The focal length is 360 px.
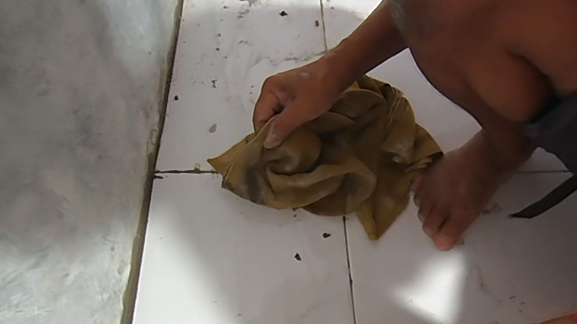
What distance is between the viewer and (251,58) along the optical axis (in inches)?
23.40

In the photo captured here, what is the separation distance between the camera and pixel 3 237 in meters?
0.208

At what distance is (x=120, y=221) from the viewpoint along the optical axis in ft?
1.233

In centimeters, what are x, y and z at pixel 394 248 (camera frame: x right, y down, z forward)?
(13.2, 10.9, 45.3)

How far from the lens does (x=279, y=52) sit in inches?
23.71

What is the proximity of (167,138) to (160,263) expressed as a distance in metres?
0.172

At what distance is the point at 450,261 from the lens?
447 millimetres

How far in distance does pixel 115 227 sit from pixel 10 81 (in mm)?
190

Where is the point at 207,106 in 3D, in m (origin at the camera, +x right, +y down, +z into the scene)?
(-0.121, -0.084, 0.544)

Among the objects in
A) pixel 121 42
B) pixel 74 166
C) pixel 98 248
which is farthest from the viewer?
pixel 121 42

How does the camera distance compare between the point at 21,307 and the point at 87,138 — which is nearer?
the point at 21,307

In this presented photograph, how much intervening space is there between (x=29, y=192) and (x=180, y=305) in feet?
0.769

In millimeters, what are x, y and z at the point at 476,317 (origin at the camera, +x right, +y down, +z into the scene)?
(218, 180, 419)

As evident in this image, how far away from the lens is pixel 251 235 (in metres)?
0.458

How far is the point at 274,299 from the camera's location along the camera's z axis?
0.422 m

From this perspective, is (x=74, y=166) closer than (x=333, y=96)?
Yes

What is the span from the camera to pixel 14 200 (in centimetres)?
21.6

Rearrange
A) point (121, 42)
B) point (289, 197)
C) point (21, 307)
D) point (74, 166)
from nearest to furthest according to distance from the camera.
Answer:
1. point (21, 307)
2. point (74, 166)
3. point (121, 42)
4. point (289, 197)

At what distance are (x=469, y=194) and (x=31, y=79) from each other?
1.487 ft

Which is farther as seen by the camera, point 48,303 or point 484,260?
point 484,260

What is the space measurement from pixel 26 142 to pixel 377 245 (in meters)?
0.376

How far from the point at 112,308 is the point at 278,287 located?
17.6cm

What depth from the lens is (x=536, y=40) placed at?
9.05 inches
